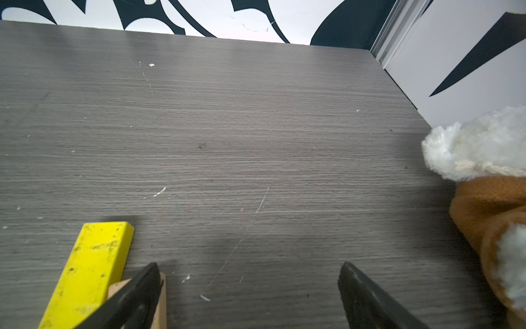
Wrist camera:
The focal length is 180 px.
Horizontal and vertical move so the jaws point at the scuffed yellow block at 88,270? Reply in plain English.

Move 10.6 centimetres to the left and 2.0 centimetres down.

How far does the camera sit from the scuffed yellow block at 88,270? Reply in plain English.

I'd say 11.7 centimetres.

